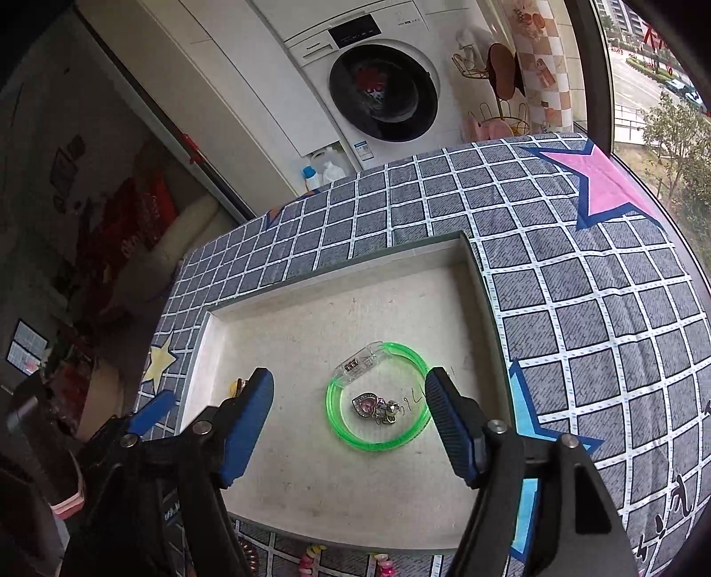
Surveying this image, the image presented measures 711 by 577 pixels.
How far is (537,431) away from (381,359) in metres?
0.124

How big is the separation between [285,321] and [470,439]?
228 millimetres

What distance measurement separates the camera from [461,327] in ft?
0.605

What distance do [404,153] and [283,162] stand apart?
0.598 m

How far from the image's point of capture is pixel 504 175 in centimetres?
24.4

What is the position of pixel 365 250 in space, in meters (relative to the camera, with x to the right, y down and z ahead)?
(0.018, -0.055, 0.279)

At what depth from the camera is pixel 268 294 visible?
267 millimetres

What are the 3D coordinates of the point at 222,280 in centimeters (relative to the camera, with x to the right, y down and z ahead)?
(-19.6, -3.6, 39.6)

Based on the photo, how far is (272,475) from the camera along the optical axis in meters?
0.185

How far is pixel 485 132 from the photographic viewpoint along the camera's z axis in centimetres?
87.9

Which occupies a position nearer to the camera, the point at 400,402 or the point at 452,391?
the point at 452,391

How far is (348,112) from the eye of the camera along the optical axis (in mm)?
1036

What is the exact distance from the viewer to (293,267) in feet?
1.045

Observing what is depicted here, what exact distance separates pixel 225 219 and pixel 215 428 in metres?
1.424

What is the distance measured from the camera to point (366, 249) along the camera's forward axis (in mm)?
279

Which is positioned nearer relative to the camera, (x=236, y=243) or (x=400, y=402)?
(x=400, y=402)

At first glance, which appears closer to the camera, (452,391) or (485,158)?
(452,391)
